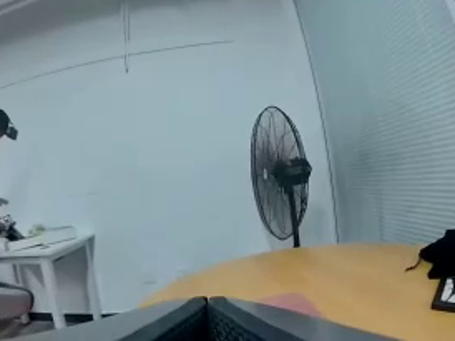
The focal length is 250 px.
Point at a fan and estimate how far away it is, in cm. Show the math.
Position in the image: (281, 168)
Edges: (281, 110), (281, 238)
Apparent size = 238 − 110 = 128 px
True size ≈ 76.2 cm
Distance from the camera = focal length × true size / apparent size = 250 × 76.2 / 128 = 148.8 cm
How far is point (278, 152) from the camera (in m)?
1.435
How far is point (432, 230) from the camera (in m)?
0.764
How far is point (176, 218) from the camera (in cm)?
176.8
